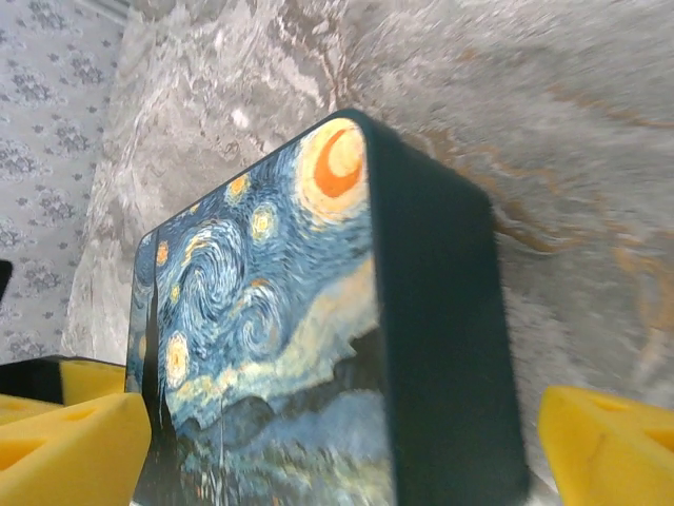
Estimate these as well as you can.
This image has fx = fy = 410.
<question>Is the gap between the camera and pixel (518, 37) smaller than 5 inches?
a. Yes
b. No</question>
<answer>b</answer>
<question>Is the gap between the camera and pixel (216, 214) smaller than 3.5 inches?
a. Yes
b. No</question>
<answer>b</answer>
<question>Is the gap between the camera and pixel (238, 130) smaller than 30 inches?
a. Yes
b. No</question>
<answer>a</answer>
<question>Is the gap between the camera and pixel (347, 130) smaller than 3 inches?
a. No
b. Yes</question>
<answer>a</answer>
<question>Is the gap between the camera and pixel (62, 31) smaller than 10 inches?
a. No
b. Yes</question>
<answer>a</answer>
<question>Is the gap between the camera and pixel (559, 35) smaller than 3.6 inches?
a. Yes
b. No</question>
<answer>b</answer>
